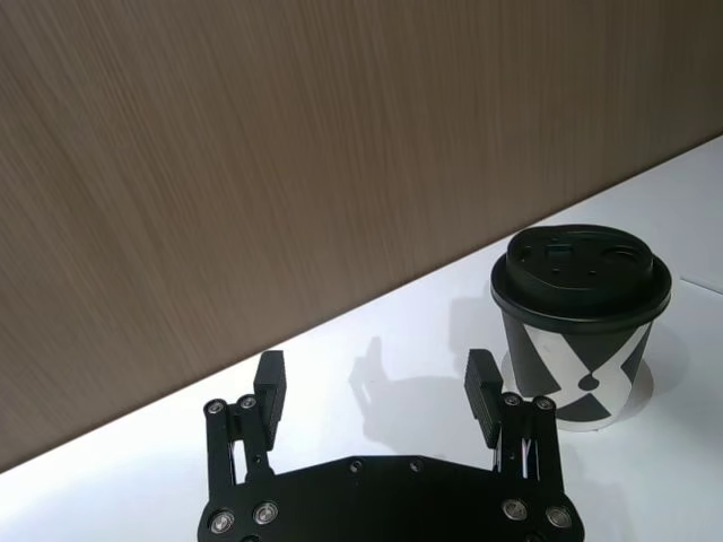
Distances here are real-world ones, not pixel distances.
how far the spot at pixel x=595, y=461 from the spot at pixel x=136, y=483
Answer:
approximately 29.3 cm
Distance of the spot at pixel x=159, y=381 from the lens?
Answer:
approximately 37.2 cm
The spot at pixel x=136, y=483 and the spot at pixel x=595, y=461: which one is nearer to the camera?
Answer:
the spot at pixel x=595, y=461
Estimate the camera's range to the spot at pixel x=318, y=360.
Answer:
approximately 38.1 cm
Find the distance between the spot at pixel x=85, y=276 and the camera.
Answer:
approximately 31.6 cm
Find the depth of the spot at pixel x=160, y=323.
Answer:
approximately 35.4 cm
